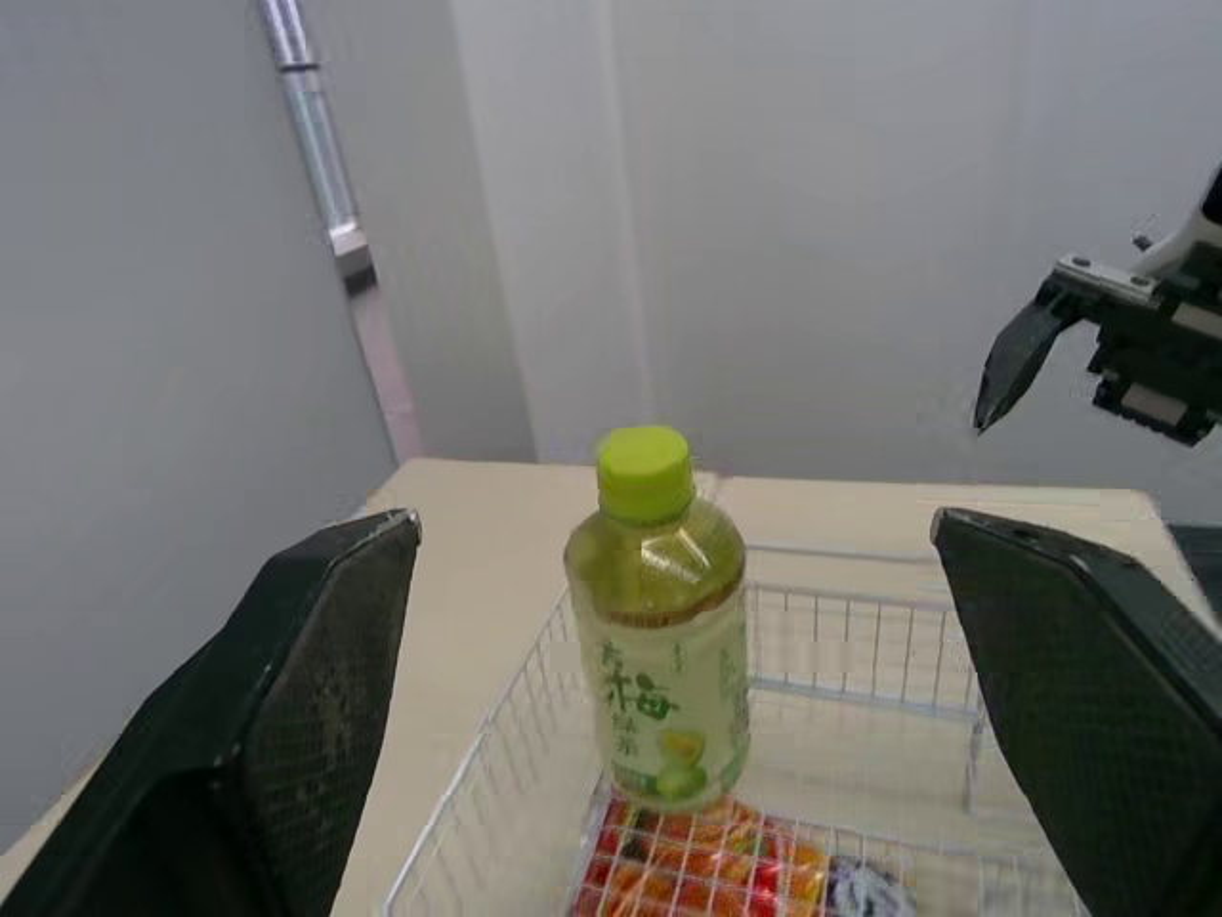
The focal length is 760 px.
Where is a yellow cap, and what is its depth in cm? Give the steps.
Location: (646, 486)
Edge pixels: (646, 426), (646, 522)
Size in the image = 522 - 426 = 96 px
Actual size ≈ 3.1 cm
Distance = focal length × actual size / size in the image = 760 × 3.1 / 96 = 24.5 cm
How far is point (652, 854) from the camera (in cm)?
34.4
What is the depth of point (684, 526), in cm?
23.8
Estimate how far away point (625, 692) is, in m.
0.257
